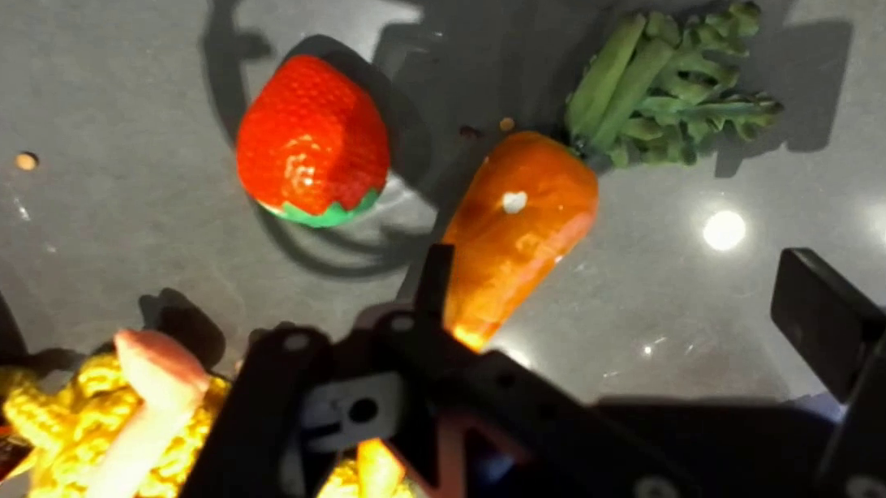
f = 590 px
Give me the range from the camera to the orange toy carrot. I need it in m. 0.179 m
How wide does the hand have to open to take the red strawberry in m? 0.045 m
